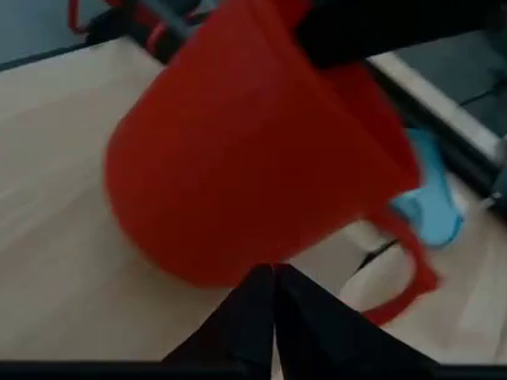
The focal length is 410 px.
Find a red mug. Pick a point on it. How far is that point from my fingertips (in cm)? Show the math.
Where the fingertips would meet: at (280, 288), depth ≈ 11.0 cm
Red mug: at (260, 152), depth ≈ 12.0 cm
Ahead = object depth − fingertip depth = 12.0 − 11.0 = 1.0 cm
Right of the fingertips ≈ -0.5 cm
Down from the fingertips ≈ -3.8 cm
Straight-line distance = √(ahead² + right² + down²) = √(1.0² + (-0.5)² + (-3.8)²) = 4.0 cm
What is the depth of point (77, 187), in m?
0.184
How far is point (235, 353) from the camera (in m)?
0.061
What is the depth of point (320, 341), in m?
0.067
